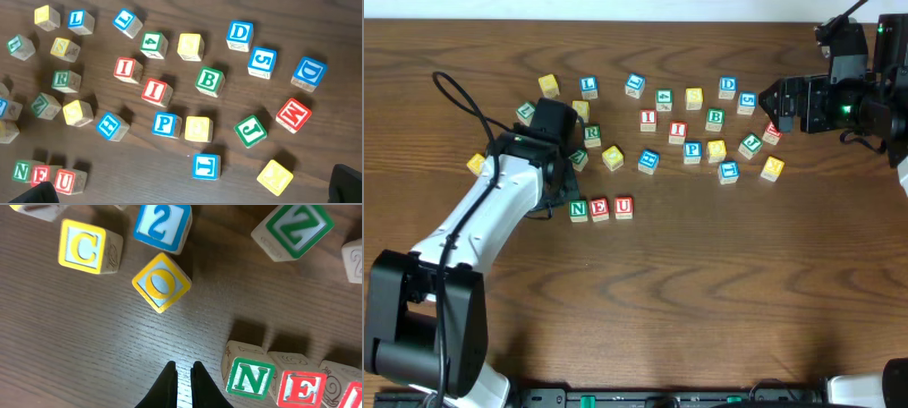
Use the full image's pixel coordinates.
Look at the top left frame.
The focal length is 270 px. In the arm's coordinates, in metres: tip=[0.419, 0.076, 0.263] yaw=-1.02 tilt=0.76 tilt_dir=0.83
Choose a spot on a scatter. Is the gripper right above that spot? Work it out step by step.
Scatter: at (205, 166)
Going straight down, the gripper lands at: (238, 184)
Error right in the image ~ -0.038 m
Error up in the image ~ 0.021 m
Image right, in the arm's axes = (cos(yaw), sin(yaw)) = (cos(-1.02), sin(-1.02)) = (0.523, -0.852)
Image up, in the arm's axes = (-sin(yaw), cos(yaw)) = (0.852, 0.523)
Move = error right * image right + error up * image up = -0.038 * (0.523, -0.852) + 0.021 * (0.852, 0.523) = (-0.002, 0.043) m
New position = tip + move = (0.419, 0.076) + (-0.002, 0.043) = (0.417, 0.119) m
Distance to move = sqrt((-0.002)**2 + 0.043**2) = 0.043 m
Lined up (within 0.02 m)? 0.043 >= 0.02, so no
